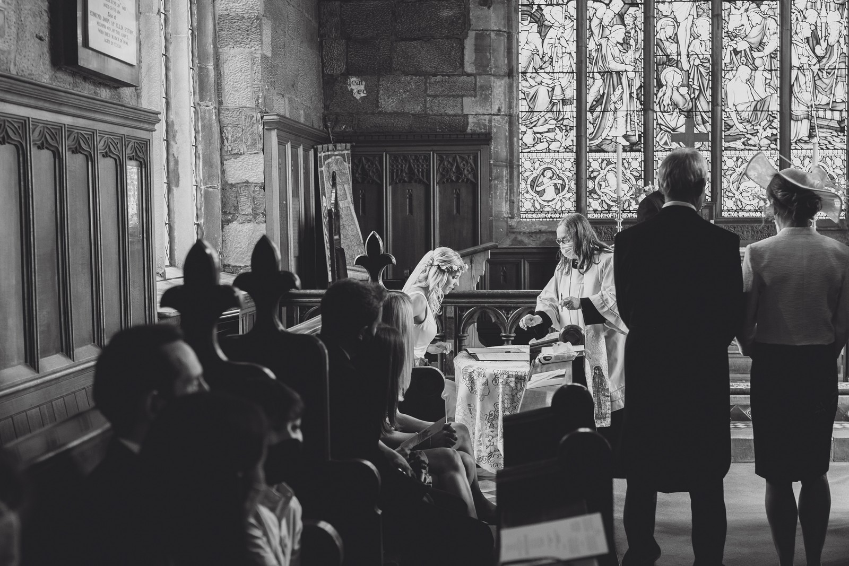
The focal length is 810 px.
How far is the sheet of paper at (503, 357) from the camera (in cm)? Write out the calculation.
Edge pixels: (470, 354), (529, 354)
Actual size ≈ 26.8 cm
Size in pixels = 529 - 470 = 59 px
Depth = focal length * actual size / size in pixels = 810 * 26.8 / 59 = 367.9 cm
